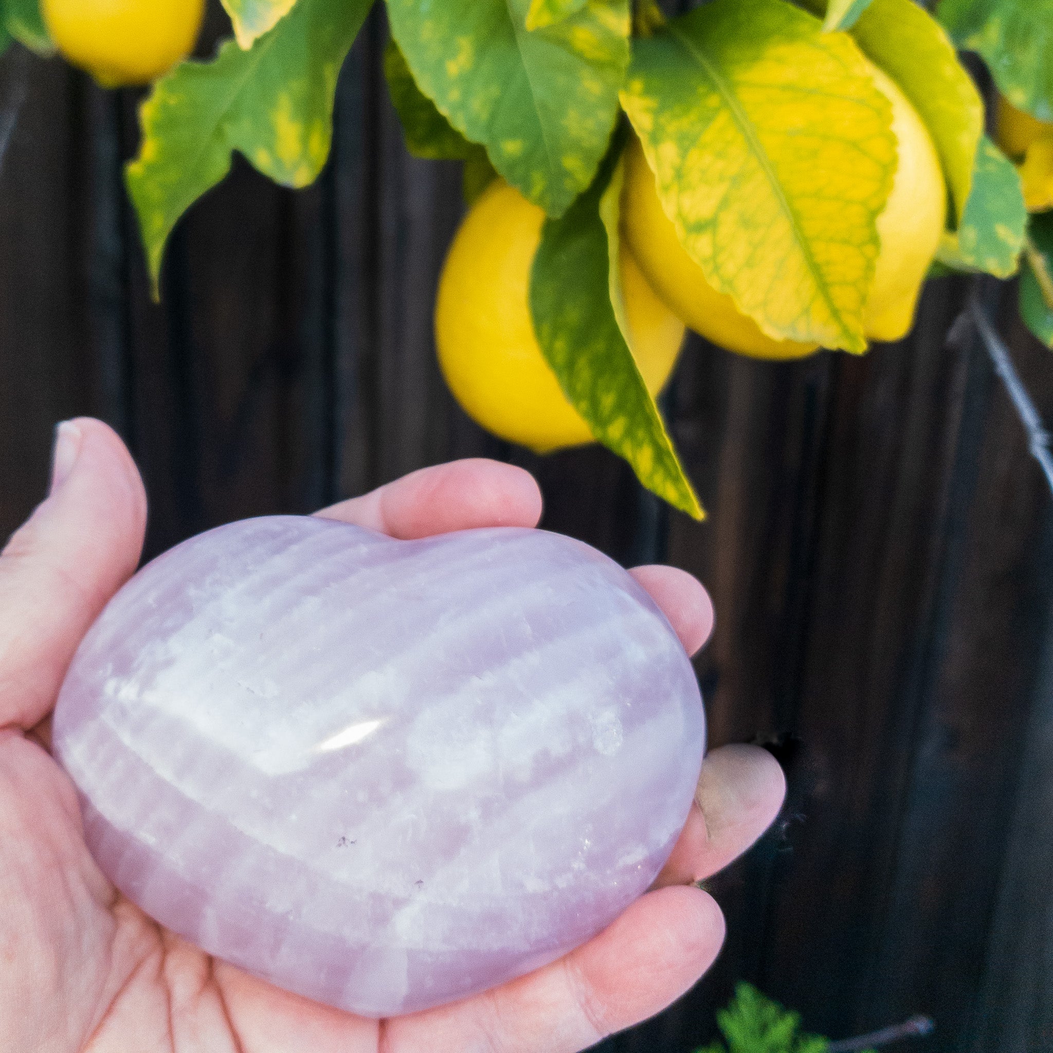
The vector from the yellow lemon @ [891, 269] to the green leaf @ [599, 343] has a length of 0.065m.
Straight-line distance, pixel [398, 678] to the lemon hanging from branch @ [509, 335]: 0.087m.
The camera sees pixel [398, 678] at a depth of 0.321m.
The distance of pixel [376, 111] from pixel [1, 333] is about 0.140m.
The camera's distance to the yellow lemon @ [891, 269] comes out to 0.297m.
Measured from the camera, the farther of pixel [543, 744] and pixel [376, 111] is pixel [376, 111].
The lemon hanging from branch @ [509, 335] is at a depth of 0.341m.
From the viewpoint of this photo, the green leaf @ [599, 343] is 0.318m away.
